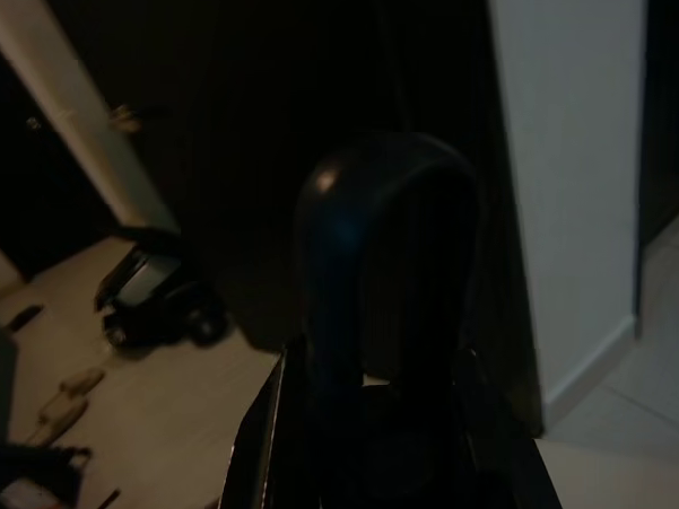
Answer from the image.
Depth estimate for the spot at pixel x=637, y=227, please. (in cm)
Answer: 88.3cm
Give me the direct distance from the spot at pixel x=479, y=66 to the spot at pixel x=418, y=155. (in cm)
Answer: 56.7cm
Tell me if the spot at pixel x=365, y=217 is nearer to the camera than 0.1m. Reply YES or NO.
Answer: YES
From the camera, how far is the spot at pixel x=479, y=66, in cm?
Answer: 56.3cm
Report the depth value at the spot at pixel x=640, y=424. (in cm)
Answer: 95.0cm
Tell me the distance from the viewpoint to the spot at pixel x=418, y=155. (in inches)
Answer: 2.6in
